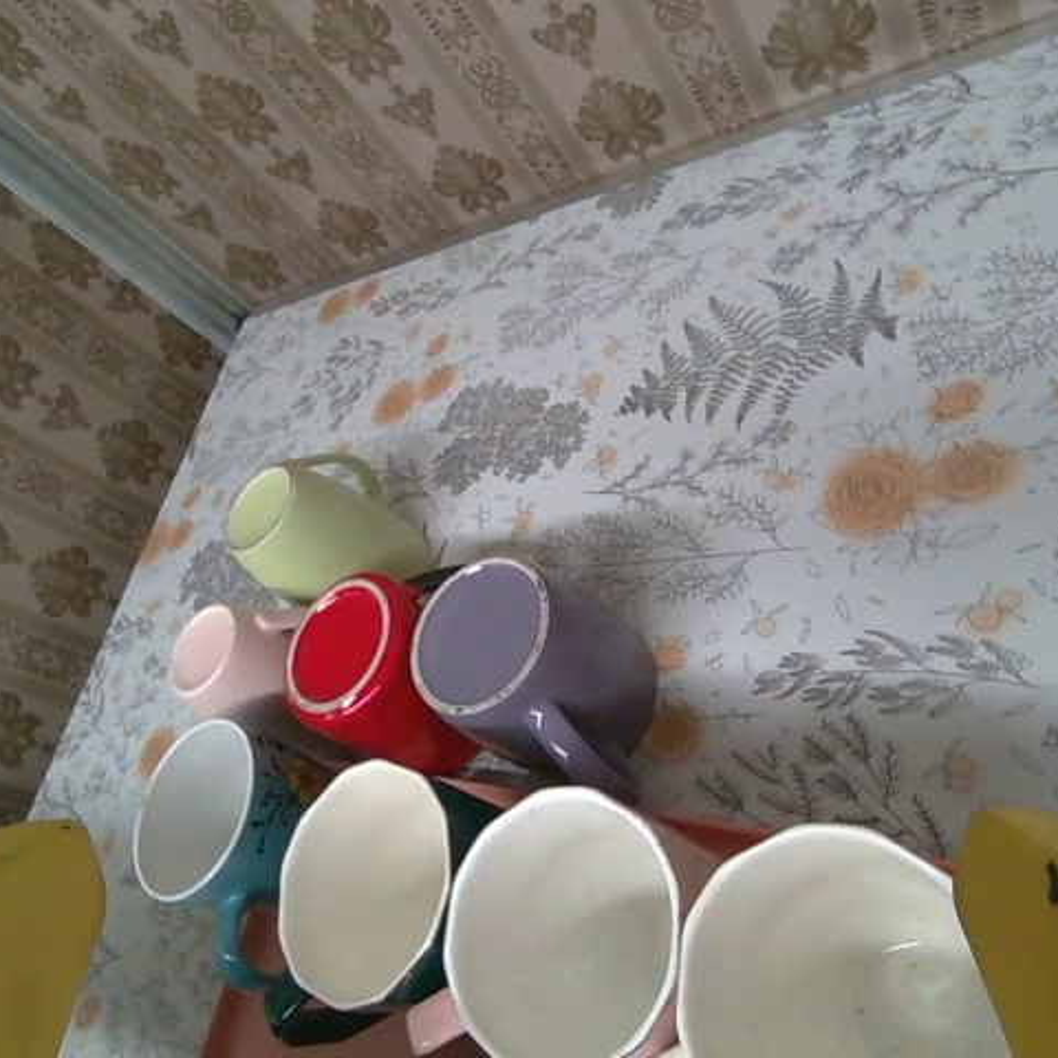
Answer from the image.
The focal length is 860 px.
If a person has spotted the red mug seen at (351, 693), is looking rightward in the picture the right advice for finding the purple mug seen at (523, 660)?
yes

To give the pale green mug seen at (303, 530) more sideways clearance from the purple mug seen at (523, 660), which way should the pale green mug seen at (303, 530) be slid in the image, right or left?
left

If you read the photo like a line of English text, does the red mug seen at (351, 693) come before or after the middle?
before

